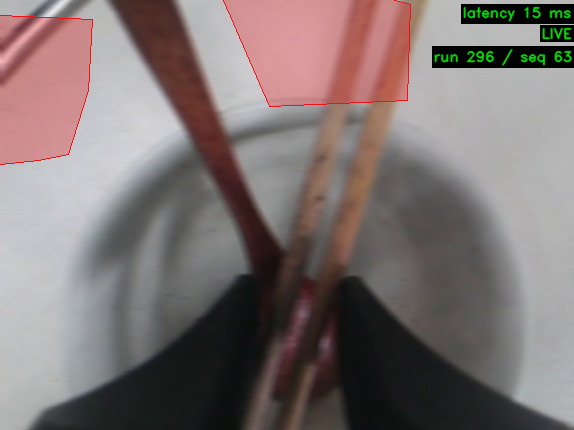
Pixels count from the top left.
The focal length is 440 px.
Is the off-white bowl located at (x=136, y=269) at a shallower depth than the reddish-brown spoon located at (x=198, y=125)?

No

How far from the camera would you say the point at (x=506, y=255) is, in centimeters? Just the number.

12.4

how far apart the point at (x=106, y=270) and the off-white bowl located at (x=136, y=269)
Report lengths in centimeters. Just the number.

1.3

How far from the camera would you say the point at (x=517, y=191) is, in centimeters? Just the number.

17.7

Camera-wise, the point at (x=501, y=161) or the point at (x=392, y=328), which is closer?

point at (x=392, y=328)

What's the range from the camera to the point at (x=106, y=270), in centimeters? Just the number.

12.6

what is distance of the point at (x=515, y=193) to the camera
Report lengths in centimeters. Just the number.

17.7

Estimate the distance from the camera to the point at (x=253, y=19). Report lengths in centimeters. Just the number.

16.6

